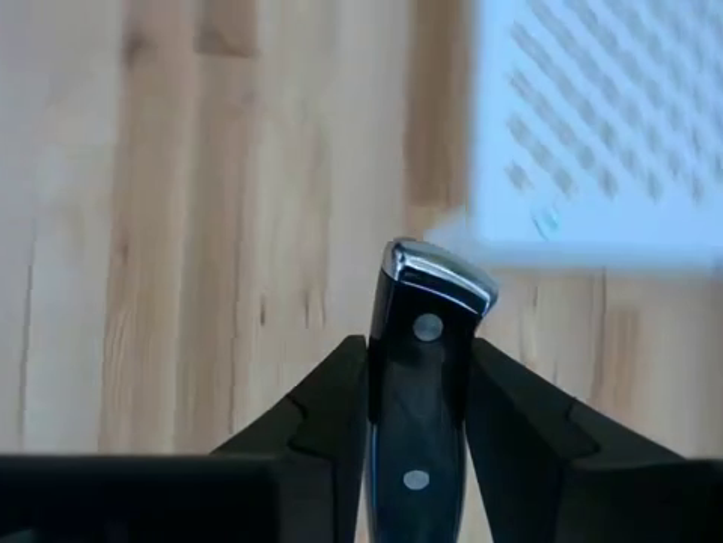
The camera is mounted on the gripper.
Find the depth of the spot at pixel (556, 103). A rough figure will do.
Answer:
Somewhere near 16 cm.
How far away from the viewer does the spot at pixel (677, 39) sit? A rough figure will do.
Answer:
Close to 17 cm.
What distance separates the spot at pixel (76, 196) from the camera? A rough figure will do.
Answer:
The depth is 29 cm.
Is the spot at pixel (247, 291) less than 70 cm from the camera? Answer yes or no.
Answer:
Yes.
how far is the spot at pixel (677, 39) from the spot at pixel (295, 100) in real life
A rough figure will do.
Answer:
The distance is about 20 cm.
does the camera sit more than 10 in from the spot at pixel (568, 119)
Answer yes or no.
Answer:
No.
